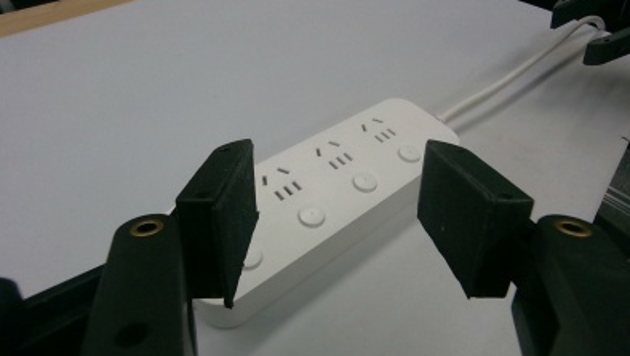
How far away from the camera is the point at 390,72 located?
0.360 meters

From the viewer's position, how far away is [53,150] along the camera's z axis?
0.853 feet

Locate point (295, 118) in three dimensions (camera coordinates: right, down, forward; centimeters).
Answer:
(-1.7, -5.1, 30.1)

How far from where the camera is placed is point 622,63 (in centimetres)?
40.5

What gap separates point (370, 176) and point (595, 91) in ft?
1.018

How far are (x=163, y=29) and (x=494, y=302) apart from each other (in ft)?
1.353

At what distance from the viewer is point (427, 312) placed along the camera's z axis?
0.195 meters

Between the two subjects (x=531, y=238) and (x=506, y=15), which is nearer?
(x=531, y=238)

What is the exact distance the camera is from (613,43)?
0.900 feet

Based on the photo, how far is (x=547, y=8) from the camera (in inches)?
21.52

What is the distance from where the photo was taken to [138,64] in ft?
1.121

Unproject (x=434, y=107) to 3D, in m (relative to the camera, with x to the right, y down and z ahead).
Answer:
(0.111, -0.066, 0.324)

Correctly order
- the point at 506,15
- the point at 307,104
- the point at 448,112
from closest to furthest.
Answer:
1. the point at 448,112
2. the point at 307,104
3. the point at 506,15

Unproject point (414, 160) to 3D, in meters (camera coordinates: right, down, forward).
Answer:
(0.066, -0.012, 0.230)

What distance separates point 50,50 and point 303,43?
25.8cm

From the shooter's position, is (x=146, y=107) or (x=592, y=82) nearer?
(x=146, y=107)

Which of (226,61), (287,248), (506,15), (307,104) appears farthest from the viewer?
(506,15)

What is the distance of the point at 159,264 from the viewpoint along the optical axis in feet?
0.211

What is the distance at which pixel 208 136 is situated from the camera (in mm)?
279

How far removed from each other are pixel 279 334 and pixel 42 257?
14.8 centimetres

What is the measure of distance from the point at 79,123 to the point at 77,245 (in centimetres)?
12.1

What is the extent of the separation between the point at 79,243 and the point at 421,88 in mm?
311
